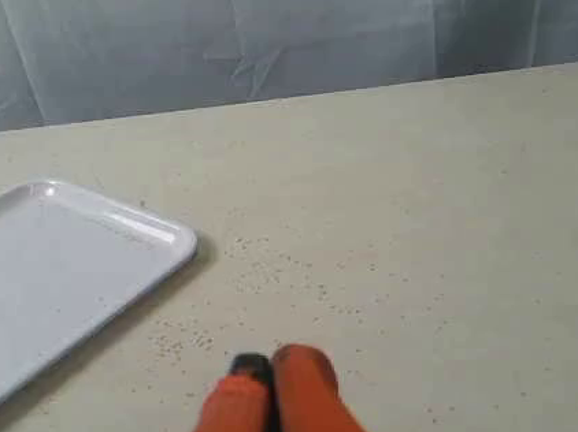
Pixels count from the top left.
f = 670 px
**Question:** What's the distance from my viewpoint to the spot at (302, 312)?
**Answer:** 0.41 m

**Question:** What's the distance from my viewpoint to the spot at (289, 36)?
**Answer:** 0.77 m

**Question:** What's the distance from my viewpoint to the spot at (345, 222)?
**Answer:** 0.49 m

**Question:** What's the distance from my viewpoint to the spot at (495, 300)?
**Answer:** 0.41 m

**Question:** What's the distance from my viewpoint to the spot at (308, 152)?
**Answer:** 0.59 m

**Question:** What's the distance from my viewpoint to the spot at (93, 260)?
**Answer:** 0.47 m

